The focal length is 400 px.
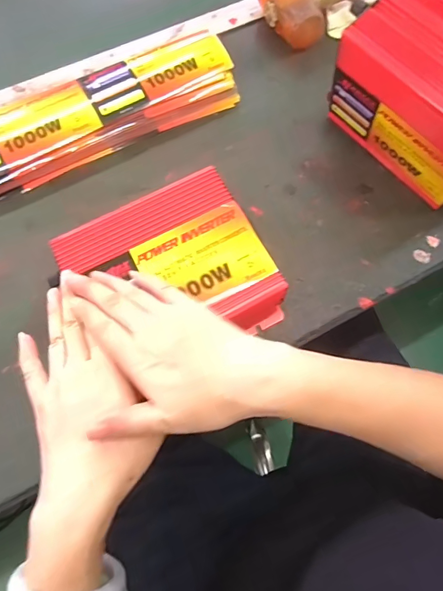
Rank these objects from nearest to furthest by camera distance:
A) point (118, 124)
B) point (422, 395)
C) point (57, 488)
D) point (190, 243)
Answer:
1. point (57, 488)
2. point (422, 395)
3. point (190, 243)
4. point (118, 124)

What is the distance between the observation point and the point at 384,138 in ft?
1.352

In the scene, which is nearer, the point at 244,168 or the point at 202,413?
the point at 202,413

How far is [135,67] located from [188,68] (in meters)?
0.061

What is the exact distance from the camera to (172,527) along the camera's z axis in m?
0.537

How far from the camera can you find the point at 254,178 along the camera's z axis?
44.3 cm

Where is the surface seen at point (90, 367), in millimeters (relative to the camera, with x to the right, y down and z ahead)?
(-100, 53, 313)

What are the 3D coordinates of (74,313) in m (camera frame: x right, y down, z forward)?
(-0.118, 0.013, 0.325)

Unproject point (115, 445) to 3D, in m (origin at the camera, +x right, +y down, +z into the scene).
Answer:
(-0.073, 0.101, 0.288)

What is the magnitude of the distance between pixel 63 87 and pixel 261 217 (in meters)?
0.268

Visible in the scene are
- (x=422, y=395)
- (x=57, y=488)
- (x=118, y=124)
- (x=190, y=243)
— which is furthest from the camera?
(x=118, y=124)

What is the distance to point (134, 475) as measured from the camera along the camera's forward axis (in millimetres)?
290

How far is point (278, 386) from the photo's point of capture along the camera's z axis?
0.289 metres

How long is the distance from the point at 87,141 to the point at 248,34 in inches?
10.55

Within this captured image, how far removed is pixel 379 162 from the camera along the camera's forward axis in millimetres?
456

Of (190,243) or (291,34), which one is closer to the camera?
(190,243)

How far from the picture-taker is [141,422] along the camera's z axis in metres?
0.285

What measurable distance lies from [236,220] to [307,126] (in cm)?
19.1

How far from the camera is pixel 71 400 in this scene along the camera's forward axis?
30.4cm

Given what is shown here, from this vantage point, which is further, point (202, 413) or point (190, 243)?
point (190, 243)

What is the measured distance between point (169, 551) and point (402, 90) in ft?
1.853

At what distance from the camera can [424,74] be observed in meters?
0.325

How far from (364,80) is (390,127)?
0.177 ft
